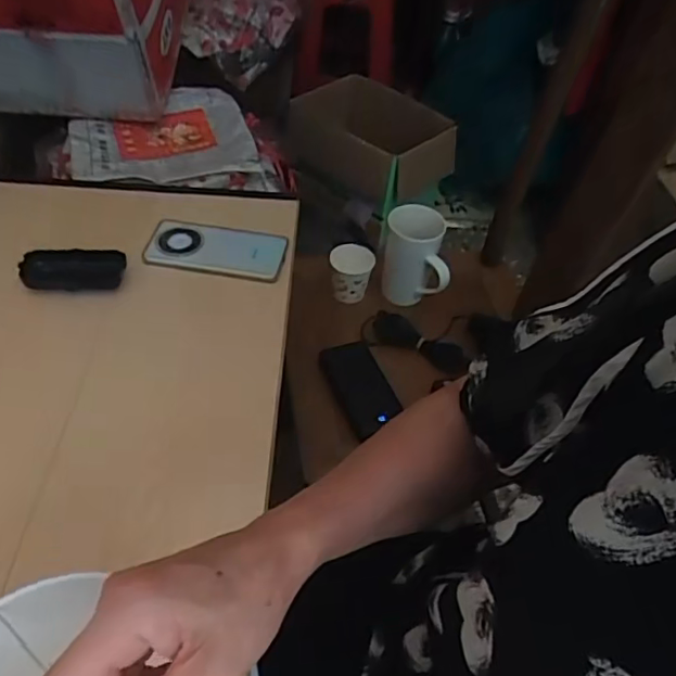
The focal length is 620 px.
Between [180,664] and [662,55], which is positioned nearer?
[180,664]

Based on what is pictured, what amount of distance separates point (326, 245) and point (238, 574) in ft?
5.223

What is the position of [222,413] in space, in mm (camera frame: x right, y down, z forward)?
(-117, 77, 631)

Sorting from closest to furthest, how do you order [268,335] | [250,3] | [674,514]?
[674,514], [268,335], [250,3]

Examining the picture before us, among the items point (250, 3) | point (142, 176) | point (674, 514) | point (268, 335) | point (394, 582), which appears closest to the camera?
point (674, 514)

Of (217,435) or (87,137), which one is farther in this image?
(87,137)

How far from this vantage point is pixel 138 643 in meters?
0.264

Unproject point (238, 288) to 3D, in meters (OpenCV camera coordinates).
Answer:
(-0.118, -0.059, 0.734)

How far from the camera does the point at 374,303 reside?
1.072 m

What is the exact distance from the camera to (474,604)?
32.2cm

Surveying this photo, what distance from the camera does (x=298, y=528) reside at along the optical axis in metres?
0.322

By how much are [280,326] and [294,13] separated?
4.096 ft

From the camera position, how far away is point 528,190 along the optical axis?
3.675 feet

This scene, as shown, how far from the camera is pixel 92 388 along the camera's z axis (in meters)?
0.621

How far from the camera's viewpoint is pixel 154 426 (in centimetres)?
61.2

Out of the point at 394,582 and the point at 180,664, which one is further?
the point at 394,582

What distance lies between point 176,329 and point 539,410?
1.442 ft

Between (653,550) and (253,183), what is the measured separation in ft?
3.563

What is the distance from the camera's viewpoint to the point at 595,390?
1.099 ft

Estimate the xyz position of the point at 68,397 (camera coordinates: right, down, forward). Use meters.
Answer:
(-0.266, 0.059, 0.609)

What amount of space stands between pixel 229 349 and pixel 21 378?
0.209 m

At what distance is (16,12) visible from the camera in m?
1.002

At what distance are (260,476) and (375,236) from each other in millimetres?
1405
